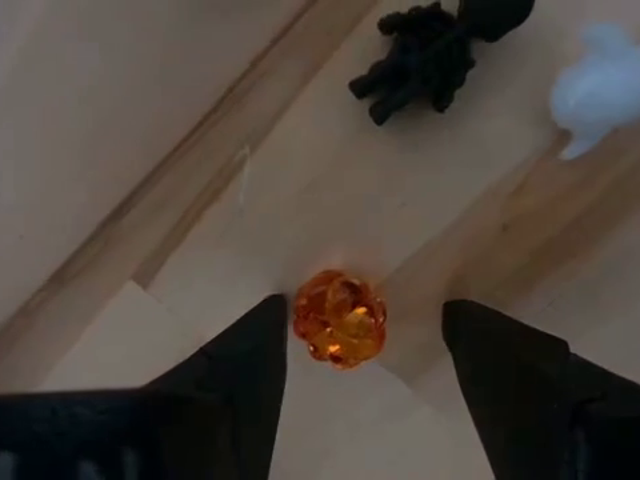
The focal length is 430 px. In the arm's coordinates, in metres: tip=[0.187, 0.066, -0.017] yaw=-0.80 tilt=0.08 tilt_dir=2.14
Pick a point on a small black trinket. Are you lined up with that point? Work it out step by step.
Small black trinket: pixel (426, 66)
Where the gripper would land: (387, 318)
Offset right in the image ≈ 0.005 m
Offset up in the image ≈ 0.058 m
Image right, in the arm's axes = (cos(yaw), sin(yaw)) = (cos(-0.80), sin(-0.80)) = (0.697, -0.717)
Image up, in the arm's axes = (-sin(yaw), cos(yaw)) = (0.717, 0.697)
Move = offset right × image right + offset up × image up = 0.005 × (0.697, -0.717) + 0.058 × (0.717, 0.697) = (0.045, 0.037) m
Target = tip + move = (0.187, 0.066) + (0.045, 0.037) = (0.232, 0.103) m
Length of the move = √(0.045² + 0.037²) = 0.058 m
Lined up (within 0.02 m)? 0.058 ≥ 0.02, so no
